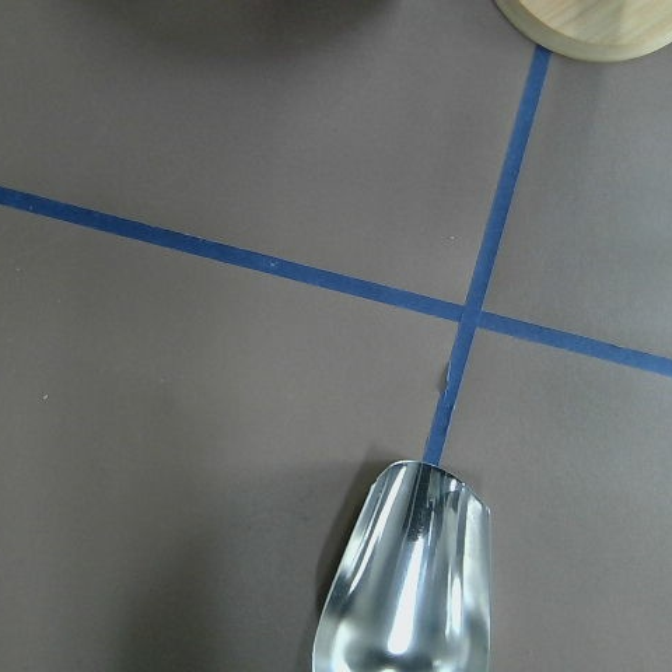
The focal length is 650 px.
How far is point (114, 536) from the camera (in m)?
0.37
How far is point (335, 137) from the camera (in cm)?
36.5
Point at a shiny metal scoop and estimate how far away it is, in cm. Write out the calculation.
Pixel: (409, 605)
Edges: (339, 566), (489, 566)
Size in the image = 489 - 339 = 150 px
Physical size ~ 8.7 cm
Depth = focal length * physical size / size in the image = 650 * 8.7 / 150 = 37.7 cm
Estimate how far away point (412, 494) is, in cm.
36.4
